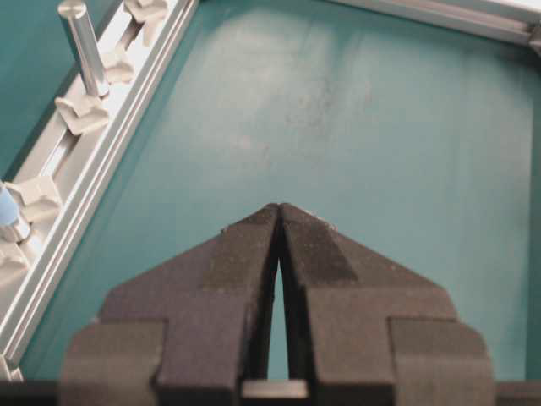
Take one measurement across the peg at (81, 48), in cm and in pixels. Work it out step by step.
Real size ≈ 1.2 cm
Opposite edges: (72, 52), (97, 43)
Size in pixels = √((97 − 72)² + (52 − 43)²) = 27 px
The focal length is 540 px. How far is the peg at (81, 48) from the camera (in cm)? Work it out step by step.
Distance = focal length × real size ÷ size in pixels = 540 × 1.2 ÷ 27 = 24.0 cm
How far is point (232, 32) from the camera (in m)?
0.335
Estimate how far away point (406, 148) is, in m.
0.298
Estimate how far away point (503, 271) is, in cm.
26.4
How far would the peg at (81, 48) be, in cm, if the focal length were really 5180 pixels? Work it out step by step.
Distance = focal length × real size ÷ size in pixels = 5180 × 1.2 ÷ 27 = 230.2 cm
